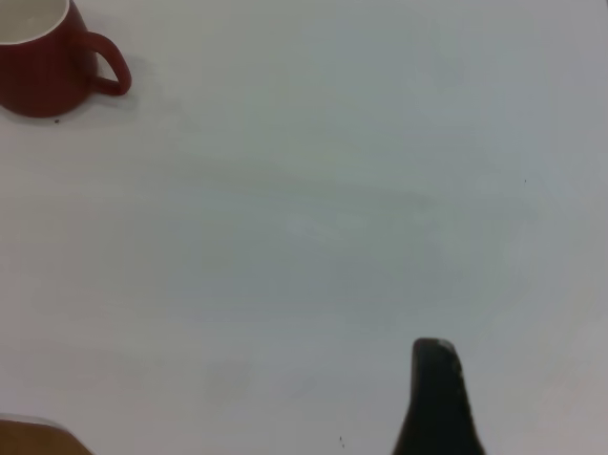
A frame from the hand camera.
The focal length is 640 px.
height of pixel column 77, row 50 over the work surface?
71 mm.
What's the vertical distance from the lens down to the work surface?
467 mm.
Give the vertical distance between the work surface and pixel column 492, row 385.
0 mm.
